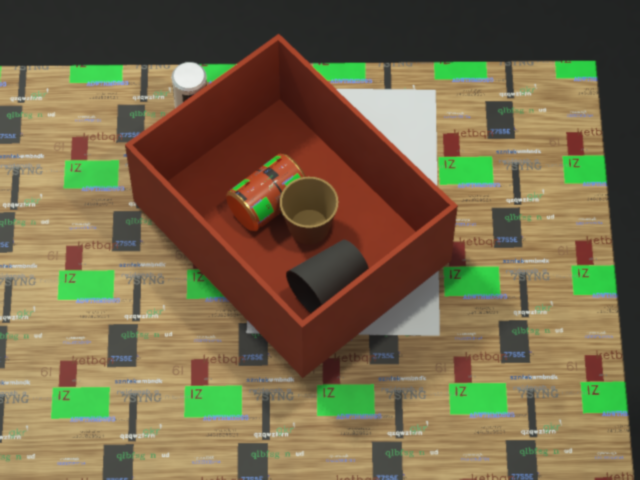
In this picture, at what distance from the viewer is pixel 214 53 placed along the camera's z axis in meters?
4.34

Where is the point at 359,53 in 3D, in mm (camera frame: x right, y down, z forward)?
(83, -392, 4336)

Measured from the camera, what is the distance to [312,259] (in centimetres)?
306.1

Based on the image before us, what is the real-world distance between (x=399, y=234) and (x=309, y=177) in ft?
0.55

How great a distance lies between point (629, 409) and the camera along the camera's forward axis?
3945 millimetres

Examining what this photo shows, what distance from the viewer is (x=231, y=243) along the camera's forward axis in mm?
3159

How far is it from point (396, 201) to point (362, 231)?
70mm

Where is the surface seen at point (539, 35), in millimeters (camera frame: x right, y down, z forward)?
(464, -432, 4359)

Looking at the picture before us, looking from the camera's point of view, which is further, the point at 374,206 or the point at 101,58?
the point at 101,58

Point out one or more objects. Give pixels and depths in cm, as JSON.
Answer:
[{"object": "cup", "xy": [309, 208], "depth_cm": 318.0}]

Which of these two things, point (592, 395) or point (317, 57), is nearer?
point (592, 395)

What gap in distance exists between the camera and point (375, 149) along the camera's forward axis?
3.10 meters

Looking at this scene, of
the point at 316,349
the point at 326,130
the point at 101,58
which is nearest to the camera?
the point at 316,349

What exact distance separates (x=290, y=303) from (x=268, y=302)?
0.15 m

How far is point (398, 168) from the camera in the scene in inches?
120.88

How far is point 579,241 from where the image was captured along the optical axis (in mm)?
3165

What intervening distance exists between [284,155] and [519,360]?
1.559 feet

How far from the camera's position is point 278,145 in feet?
10.64
